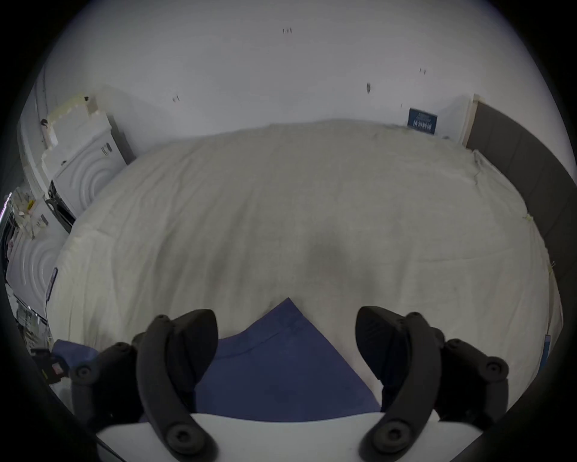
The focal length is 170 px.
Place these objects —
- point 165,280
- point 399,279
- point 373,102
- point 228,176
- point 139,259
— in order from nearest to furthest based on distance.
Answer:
point 399,279 → point 165,280 → point 139,259 → point 228,176 → point 373,102

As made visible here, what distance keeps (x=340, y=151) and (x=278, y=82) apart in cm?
50.8

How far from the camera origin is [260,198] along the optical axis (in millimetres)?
313

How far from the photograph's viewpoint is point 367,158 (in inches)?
15.05

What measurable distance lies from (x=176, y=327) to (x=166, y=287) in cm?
20.1

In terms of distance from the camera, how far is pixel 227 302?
0.195 m

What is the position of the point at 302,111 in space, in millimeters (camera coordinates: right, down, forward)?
(63, -558, 668)

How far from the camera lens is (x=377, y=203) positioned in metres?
0.276

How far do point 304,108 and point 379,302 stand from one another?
0.811m

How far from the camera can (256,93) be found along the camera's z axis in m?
0.614

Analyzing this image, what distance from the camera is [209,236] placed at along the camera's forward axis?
26.6 cm

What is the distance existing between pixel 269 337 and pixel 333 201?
0.760 feet

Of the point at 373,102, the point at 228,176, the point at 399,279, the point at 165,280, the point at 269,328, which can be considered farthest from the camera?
the point at 373,102

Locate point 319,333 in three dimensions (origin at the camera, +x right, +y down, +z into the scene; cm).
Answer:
(3.2, 10.8, 16.0)

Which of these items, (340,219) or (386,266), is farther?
(340,219)

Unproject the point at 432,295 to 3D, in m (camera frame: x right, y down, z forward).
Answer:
(0.191, 0.085, 0.163)

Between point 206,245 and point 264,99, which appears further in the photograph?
point 264,99

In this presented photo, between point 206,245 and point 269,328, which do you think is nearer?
point 269,328

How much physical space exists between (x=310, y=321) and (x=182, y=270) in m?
0.200

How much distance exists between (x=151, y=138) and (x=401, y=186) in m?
1.368

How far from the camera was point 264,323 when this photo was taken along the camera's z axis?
0.169 metres

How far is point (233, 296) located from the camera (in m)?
0.200

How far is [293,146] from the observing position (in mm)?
464
